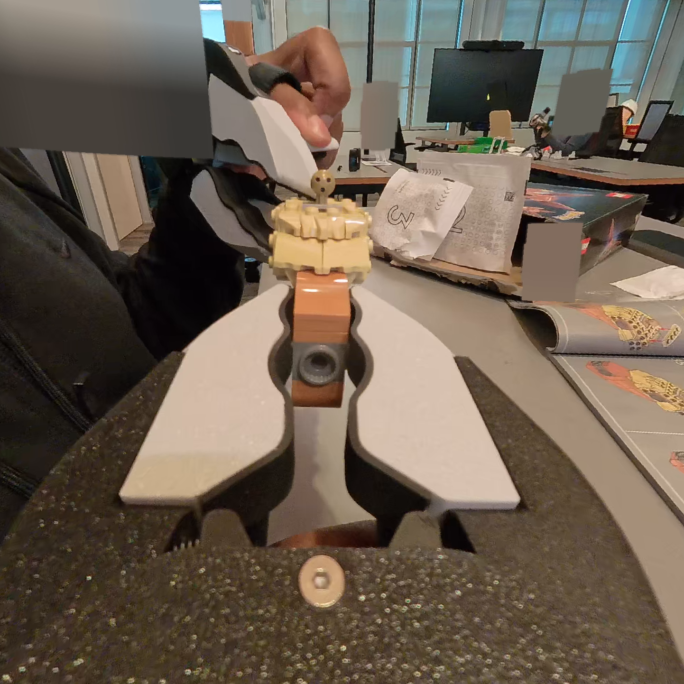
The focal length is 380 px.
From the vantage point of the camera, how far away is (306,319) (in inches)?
4.30

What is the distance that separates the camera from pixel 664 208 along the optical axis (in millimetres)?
2399

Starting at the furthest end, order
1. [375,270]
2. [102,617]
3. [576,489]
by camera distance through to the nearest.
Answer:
1. [375,270]
2. [576,489]
3. [102,617]

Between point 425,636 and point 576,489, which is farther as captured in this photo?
point 576,489

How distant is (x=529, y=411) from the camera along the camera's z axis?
286mm

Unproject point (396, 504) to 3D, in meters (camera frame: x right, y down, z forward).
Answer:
(0.010, 0.029, 0.072)

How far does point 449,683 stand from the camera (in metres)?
0.04

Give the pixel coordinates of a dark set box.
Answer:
[580, 217]

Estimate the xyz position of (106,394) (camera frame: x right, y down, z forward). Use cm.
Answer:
(-12.5, 2.7, 19.7)

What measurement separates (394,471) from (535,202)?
59.8 centimetres

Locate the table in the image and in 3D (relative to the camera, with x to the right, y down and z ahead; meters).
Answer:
(432, 306), at (0.100, -0.042, 0.433)

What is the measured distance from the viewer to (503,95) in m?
3.35

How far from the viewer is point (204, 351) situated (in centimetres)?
9.3

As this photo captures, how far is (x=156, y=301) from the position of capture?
318mm

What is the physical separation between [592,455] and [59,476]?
0.921 ft

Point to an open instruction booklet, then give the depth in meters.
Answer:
(653, 404), 0.288 meters

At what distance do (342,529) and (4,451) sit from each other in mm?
151

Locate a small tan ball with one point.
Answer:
(322, 182)

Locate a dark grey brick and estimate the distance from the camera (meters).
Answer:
[318,367], 0.118 meters

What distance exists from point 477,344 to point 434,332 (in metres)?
0.04

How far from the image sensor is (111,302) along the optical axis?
23.5 cm
